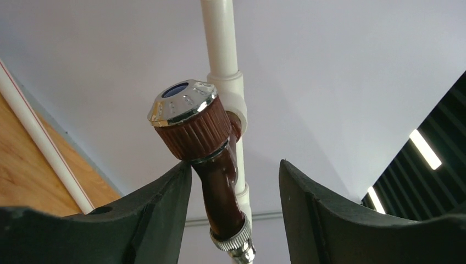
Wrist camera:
Which way should I jog the tool to line it up with the ribbed knob seen at <193, 130>, left or right?
A: right B: left
-> B: left
Is the dark brown faucet seen at <223, 190> inside 1cm of the manipulator's finger tips?
A: No B: Yes
-> A: No
Quick one: depth of the ribbed knob seen at <193, 130>?
A: 5.0cm B: 11.1cm
-> B: 11.1cm
